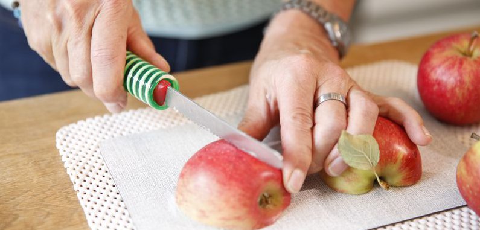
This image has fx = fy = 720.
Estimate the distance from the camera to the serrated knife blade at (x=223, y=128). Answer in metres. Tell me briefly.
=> About 0.471 meters.
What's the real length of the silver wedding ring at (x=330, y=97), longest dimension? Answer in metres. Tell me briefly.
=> Estimated 0.020 meters.
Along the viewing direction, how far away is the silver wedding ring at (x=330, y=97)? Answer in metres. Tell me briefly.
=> The depth is 0.511 meters.
